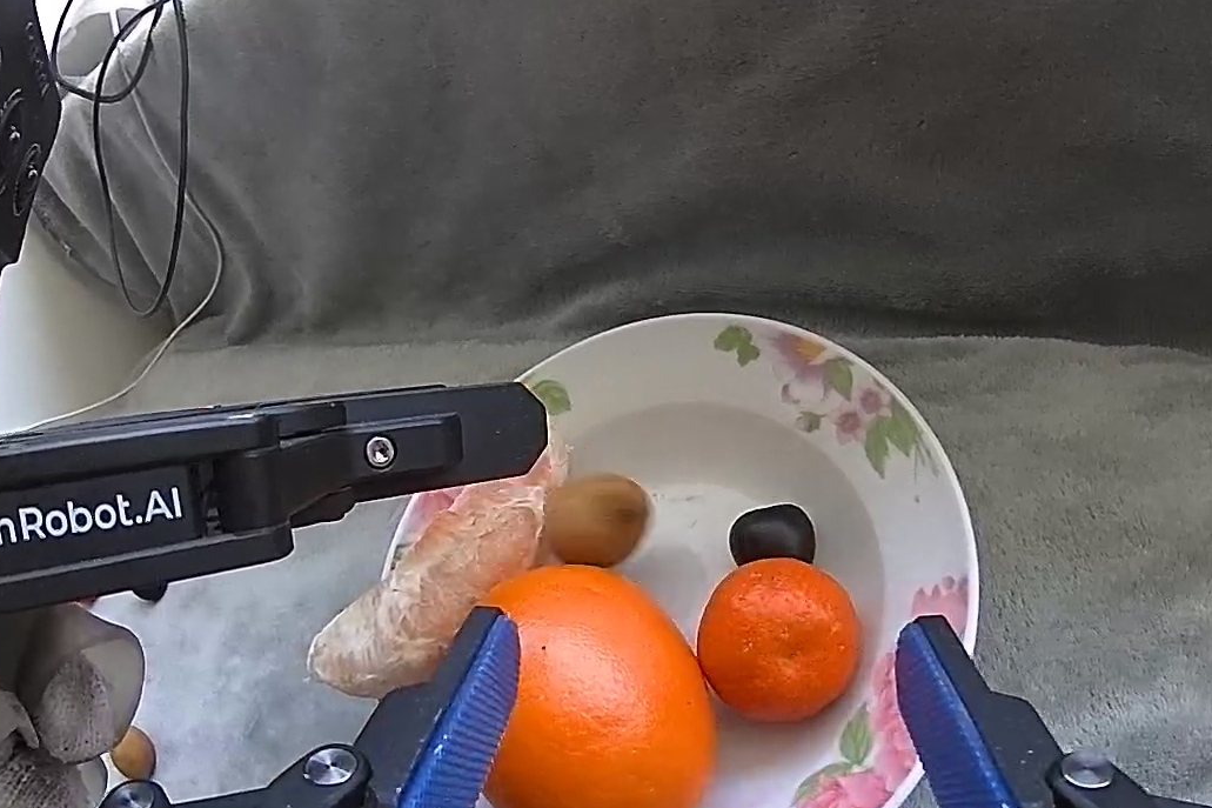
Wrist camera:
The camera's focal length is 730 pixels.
Would moving the tangerine at pixel x=777, y=639 rightward in the camera view bring it horizontally closer to the peeled pomelo segment? Answer: No
In a Ken Burns effect going from the tangerine at pixel x=777, y=639 to the peeled pomelo segment, does the view drift right or left? Answer: Left
